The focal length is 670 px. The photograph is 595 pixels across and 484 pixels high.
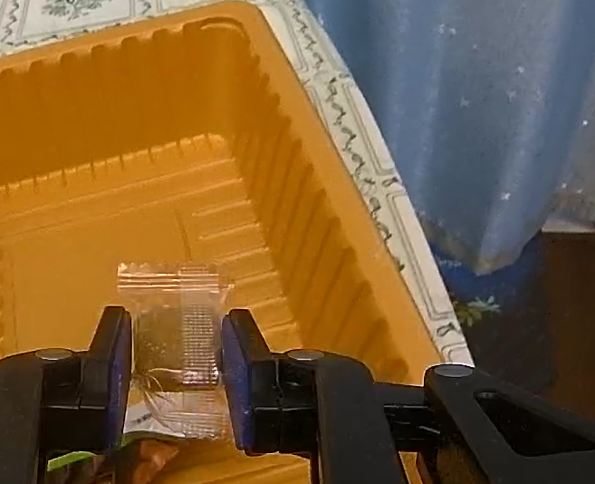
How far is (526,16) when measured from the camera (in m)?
0.789

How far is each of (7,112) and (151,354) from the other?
24.1cm

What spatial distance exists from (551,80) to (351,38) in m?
0.286

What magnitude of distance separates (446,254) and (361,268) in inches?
39.50

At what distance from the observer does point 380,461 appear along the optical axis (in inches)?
2.90

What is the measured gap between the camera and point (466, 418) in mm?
82

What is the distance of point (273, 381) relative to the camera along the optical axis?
3.98 inches

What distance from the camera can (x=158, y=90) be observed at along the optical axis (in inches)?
13.59

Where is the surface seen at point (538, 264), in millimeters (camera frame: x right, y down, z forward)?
(459, 50, 1235)

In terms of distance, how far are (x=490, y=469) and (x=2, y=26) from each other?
18.70 inches

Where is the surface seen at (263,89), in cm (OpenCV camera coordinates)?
(-1.5, -6.9, 30.5)

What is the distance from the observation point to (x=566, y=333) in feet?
3.774

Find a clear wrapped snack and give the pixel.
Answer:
(178,325)

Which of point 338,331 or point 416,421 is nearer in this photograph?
point 416,421

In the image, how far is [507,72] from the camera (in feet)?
2.846

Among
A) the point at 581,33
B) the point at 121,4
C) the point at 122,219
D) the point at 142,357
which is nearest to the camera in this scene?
the point at 142,357

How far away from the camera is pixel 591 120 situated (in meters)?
1.053

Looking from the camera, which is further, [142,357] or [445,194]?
[445,194]
